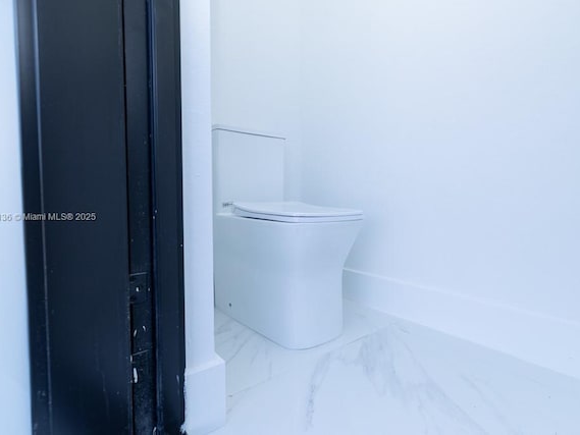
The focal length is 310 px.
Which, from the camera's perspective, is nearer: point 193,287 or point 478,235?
point 193,287

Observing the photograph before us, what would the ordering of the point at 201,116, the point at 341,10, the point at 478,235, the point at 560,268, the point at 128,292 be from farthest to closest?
the point at 341,10 → the point at 478,235 → the point at 560,268 → the point at 201,116 → the point at 128,292

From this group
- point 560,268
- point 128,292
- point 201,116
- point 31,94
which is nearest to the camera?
point 31,94

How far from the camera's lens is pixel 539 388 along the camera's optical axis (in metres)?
0.85

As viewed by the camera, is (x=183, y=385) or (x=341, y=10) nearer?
(x=183, y=385)

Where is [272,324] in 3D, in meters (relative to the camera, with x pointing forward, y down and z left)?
(1.11, 0.38, 0.06)

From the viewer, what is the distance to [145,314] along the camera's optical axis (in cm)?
56

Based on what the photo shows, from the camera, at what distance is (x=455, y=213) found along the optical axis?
116cm

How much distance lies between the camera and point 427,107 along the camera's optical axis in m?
1.23

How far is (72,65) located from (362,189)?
1.22 meters

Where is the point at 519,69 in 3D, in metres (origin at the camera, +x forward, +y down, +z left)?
(1.00, -0.47, -0.74)

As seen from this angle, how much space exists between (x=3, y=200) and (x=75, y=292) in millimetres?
161

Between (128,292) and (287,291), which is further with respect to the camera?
(287,291)

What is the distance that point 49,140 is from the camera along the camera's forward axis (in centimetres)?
44

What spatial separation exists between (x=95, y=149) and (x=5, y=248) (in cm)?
18

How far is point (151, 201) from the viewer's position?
557mm

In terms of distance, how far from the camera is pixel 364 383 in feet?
2.82

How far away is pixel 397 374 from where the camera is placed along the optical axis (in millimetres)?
910

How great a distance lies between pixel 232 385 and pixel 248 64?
4.73ft

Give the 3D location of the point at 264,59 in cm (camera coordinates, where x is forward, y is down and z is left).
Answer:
(165, -84, 14)

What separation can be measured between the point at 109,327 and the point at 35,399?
0.41 ft

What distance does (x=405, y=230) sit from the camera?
4.30 feet

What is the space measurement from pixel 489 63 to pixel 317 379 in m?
1.17
